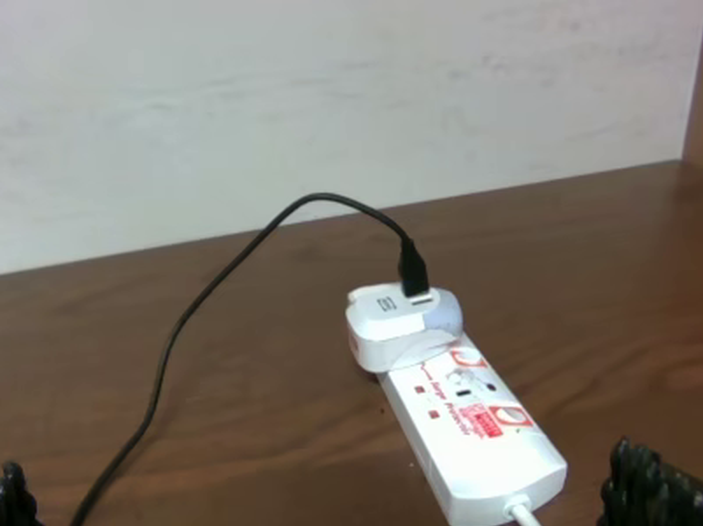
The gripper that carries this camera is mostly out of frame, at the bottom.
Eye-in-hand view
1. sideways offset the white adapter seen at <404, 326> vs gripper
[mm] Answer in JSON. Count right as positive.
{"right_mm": 56}
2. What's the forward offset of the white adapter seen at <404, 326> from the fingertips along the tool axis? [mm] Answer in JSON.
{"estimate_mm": 231}
